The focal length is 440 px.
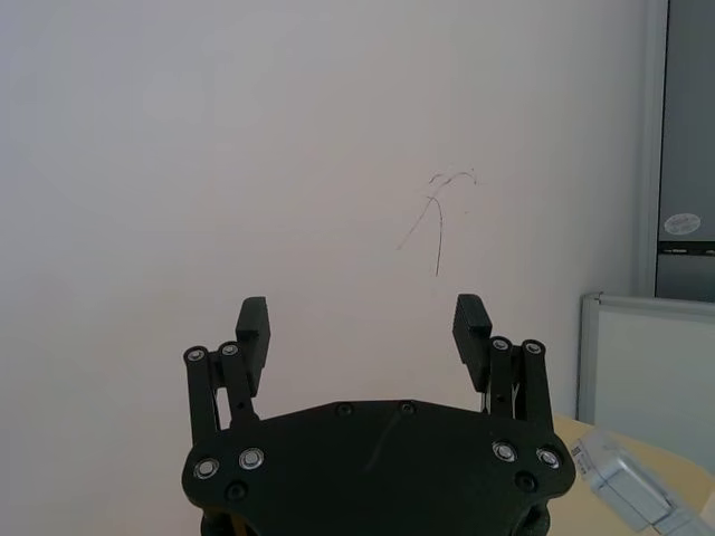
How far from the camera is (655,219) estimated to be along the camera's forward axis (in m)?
0.996

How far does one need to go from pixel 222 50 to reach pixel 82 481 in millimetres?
342

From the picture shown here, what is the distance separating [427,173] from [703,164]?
781 mm

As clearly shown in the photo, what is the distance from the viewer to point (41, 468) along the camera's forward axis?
29.8 centimetres

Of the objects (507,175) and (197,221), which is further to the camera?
(507,175)

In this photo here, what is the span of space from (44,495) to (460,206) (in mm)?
502

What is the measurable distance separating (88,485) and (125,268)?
0.527ft

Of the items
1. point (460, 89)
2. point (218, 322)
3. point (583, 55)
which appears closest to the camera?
point (218, 322)

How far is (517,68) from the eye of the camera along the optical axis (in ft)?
2.032

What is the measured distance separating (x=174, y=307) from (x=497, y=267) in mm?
464

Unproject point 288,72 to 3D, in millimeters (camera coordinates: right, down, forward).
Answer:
(-59, -174, 385)

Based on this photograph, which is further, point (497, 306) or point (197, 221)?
point (497, 306)

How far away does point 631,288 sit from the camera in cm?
103.8

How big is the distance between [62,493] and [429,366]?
40.8 cm

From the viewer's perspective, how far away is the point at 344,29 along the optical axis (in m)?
0.419

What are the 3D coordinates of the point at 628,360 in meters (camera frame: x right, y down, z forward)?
(0.501, 0.166, 0.803)

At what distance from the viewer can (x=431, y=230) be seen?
53.8cm

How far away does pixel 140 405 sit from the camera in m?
0.338

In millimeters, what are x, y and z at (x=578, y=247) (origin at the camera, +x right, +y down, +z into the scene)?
(415, -42, 818)

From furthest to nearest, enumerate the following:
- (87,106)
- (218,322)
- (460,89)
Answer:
1. (460,89)
2. (218,322)
3. (87,106)

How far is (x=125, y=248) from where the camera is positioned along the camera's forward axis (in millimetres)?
318

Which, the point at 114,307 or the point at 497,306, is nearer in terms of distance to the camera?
the point at 114,307

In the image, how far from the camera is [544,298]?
0.757 metres
